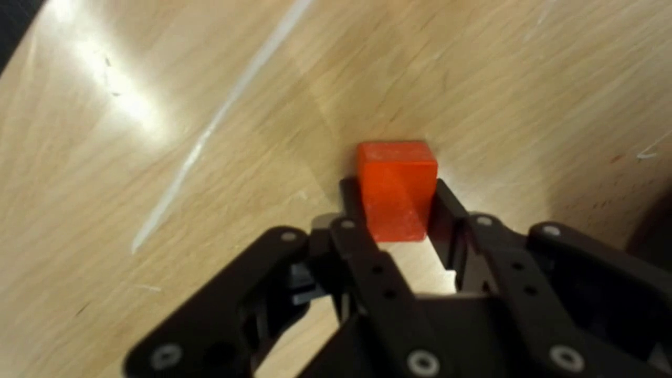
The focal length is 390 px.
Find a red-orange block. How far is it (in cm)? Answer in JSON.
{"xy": [397, 197], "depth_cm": 14.6}
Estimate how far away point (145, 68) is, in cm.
14.0
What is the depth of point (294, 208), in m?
0.17
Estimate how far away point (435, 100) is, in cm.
15.0
